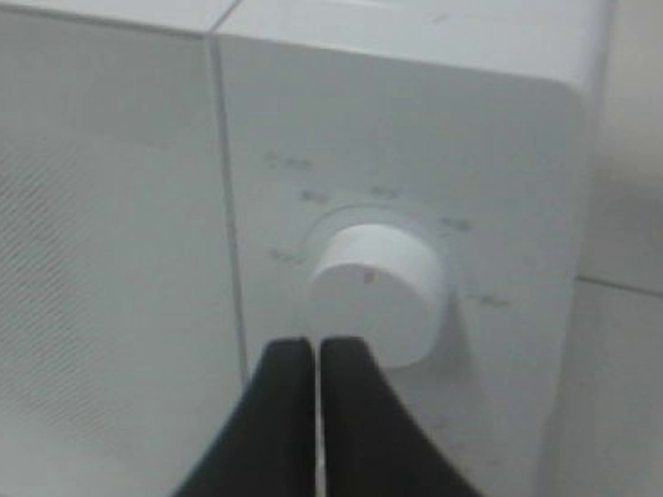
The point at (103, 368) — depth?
It's 32.4 cm away.
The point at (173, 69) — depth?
It's 23.5 cm away.
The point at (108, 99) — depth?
It's 24.9 cm away.
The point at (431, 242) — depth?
It's 24.1 cm away.
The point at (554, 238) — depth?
It's 23.0 cm away.
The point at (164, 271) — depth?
It's 28.3 cm away.
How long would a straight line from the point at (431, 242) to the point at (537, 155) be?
Roughly 3.9 cm in a straight line.
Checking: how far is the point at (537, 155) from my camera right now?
I'd say 21.8 cm.
